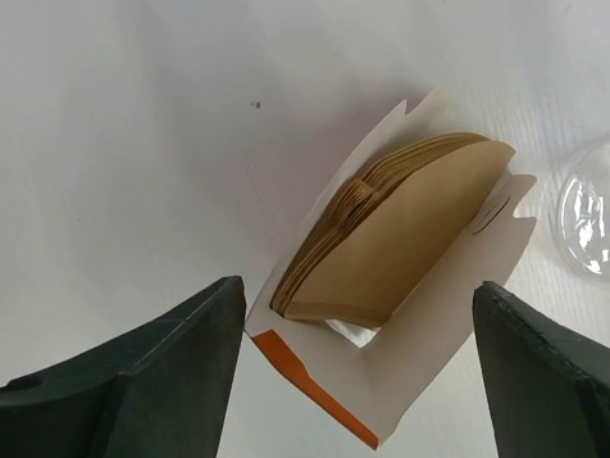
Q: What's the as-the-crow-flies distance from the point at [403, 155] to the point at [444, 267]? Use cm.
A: Best guess: 6.1 centimeters.
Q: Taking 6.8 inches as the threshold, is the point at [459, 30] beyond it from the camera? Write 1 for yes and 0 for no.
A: 1
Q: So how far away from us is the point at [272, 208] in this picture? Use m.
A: About 0.270 meters from the camera.
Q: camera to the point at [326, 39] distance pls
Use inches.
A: Approximately 10.2 inches.
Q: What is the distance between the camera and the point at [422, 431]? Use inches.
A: The camera is 11.3 inches from the point at [422, 431].
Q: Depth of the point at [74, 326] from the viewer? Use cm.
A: I'd estimate 27.6 centimeters.
